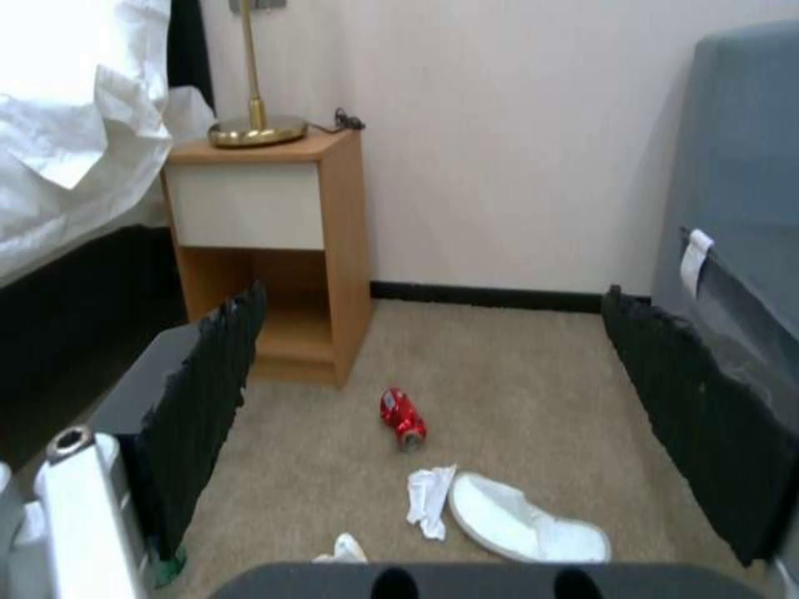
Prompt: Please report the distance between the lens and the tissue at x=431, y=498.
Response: 29.5 in

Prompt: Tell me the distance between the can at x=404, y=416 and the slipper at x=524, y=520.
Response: 11.5 in

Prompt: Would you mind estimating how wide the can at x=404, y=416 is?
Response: 2.9 in

